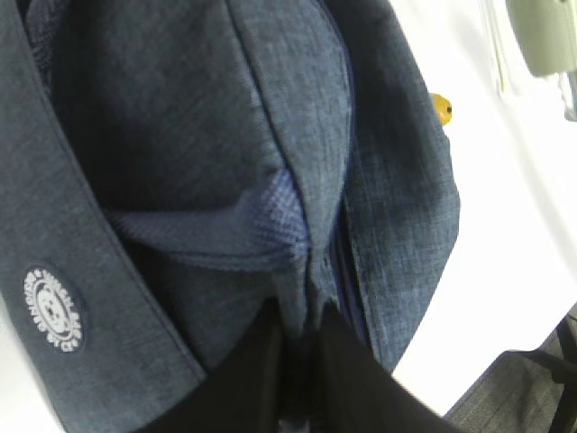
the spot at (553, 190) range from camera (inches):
21
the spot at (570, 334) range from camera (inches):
52
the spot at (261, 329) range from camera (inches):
4
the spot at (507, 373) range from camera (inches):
55
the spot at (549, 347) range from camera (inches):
55
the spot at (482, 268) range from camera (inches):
17
